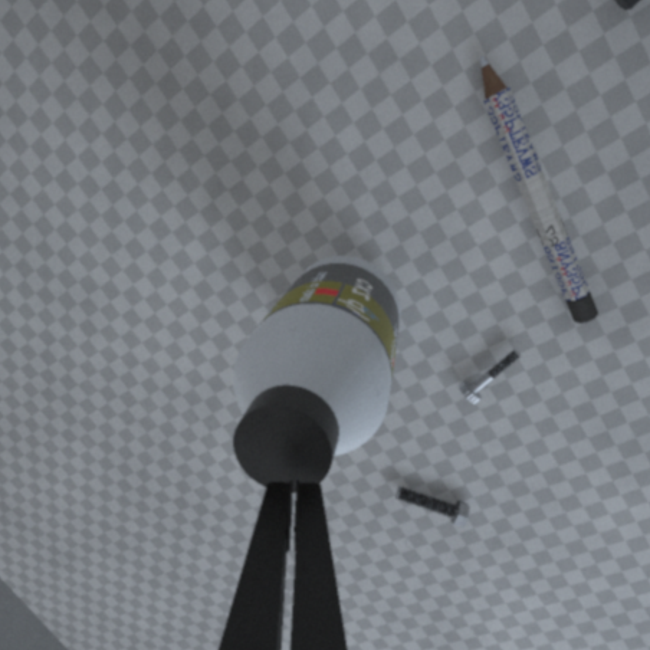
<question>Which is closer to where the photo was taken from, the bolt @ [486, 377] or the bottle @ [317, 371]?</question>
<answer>the bottle</answer>
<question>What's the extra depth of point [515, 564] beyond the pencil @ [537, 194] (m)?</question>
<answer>0.077 metres</answer>
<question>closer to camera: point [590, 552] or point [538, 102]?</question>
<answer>point [538, 102]</answer>
